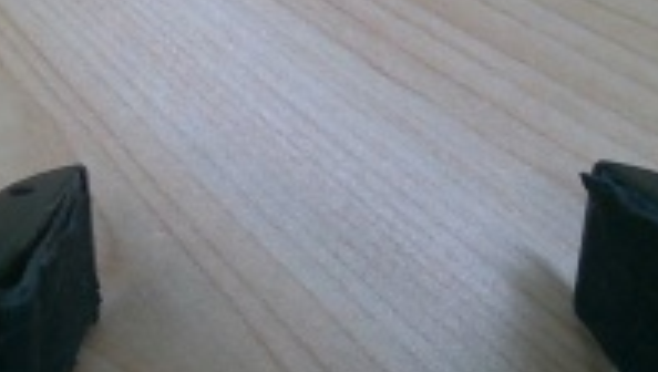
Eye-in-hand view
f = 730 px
Q1. what is distance of pixel (639, 51) to the camera
A1. From the lens, pixel (639, 51) is about 13.2 centimeters away.

Q2. Need depth of pixel (227, 71) from the camera.
A2. The photo places pixel (227, 71) at a depth of 12.4 centimeters.

Q3. How far is pixel (98, 97) from where the picture was taken?
A3. The z-distance from the camera to pixel (98, 97) is 12.0 centimeters.

Q4. Farther one, pixel (569, 257) or pixel (646, 24)?
A4. Ranking pixel (569, 257) and pixel (646, 24) by depth, the farther comes out as pixel (646, 24).

Q5. Between pixel (606, 154) and pixel (569, 257), what's the distance?
A5. distance from pixel (606, 154) to pixel (569, 257) is roughly 2.0 centimeters

Q6. Could you estimate how far pixel (606, 154) is from the camera?
A6. Pixel (606, 154) appears at a camera distance of 12.1 centimeters.

Q7. What's the depth of pixel (546, 91) in this frame?
A7. The camera is separated from pixel (546, 91) by 12.6 centimeters.

